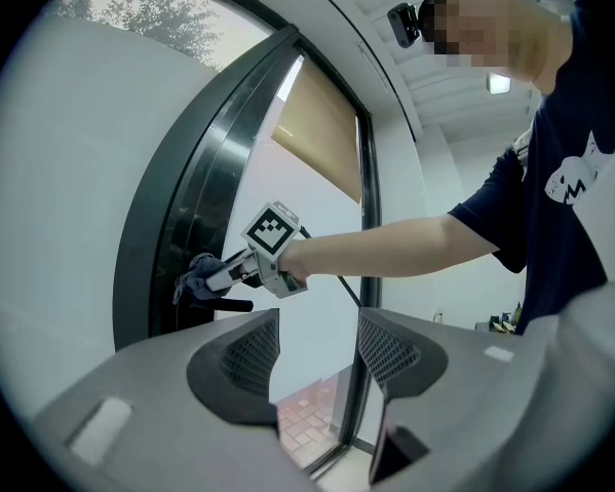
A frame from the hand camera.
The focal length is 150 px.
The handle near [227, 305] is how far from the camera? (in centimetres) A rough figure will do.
26
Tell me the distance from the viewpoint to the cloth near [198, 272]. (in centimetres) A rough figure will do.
24
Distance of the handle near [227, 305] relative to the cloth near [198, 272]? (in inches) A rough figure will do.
3
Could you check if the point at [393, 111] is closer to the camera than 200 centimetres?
yes
